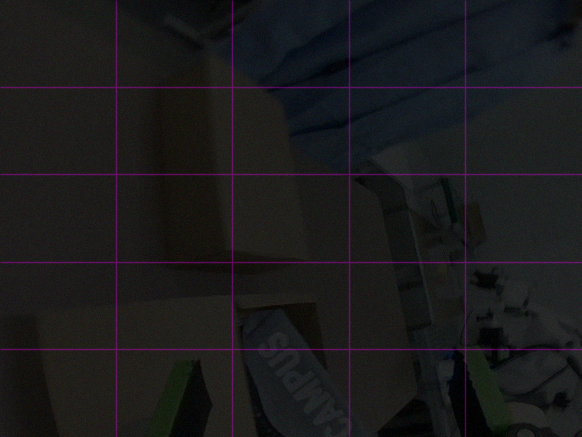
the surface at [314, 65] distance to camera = 75.6 cm
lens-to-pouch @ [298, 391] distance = 49.5 cm
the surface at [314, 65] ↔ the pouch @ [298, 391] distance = 54.4 cm
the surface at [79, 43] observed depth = 43.8 cm
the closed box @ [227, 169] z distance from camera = 47.8 cm
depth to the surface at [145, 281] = 44.8 cm
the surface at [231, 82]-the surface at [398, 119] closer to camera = The surface at [231, 82]
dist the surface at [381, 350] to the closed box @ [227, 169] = 65.4 cm
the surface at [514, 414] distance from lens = 9.5 cm
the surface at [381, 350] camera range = 95.6 cm
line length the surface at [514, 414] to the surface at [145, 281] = 41.1 cm
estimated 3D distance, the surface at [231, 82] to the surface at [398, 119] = 41.3 cm
